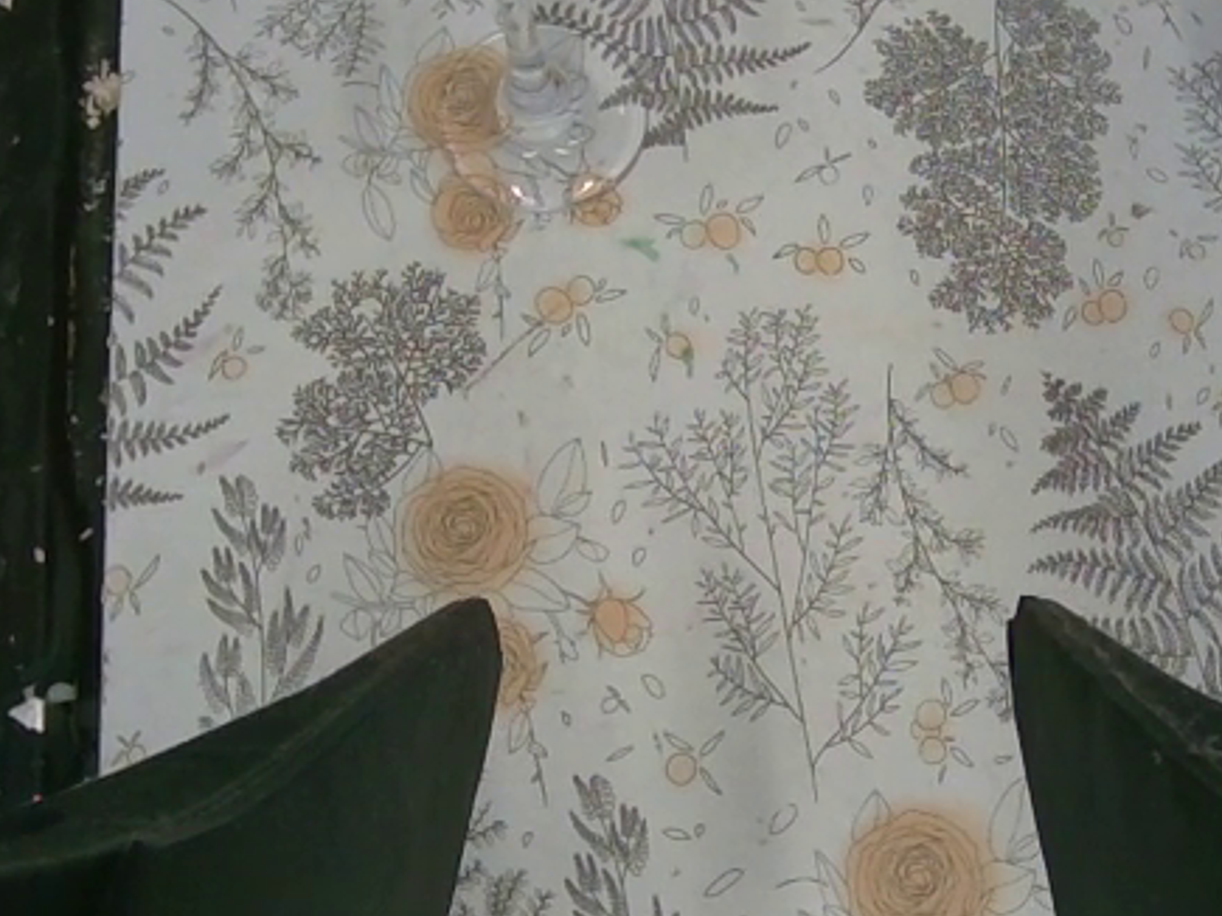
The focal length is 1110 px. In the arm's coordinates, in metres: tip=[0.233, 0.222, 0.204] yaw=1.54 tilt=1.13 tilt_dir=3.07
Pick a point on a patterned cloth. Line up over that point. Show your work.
Patterned cloth: pixel (945, 318)
Spot straight below the gripper: (708, 709)
Offset right in the image ≈ 0.076 m
Offset up in the image ≈ 0.127 m
Image right, in the arm's axes = (cos(yaw), sin(yaw)) = (cos(1.54), sin(1.54)) = (0.031, 1.000)
Image up, in the arm's axes = (-sin(yaw), cos(yaw)) = (-1.000, 0.031)
Move = offset right · image right + offset up · image up = 0.076 · (0.031, 1.000) + 0.127 · (-1.000, 0.031) = (-0.125, 0.080) m
New position = tip + move = (0.233, 0.222) + (-0.125, 0.080) = (0.108, 0.302) m
Distance to move = √((-0.125)² + 0.080²) = 0.148 m
Lined up to begin with (within 0.02 m)? 0.148 ≥ 0.02, so no
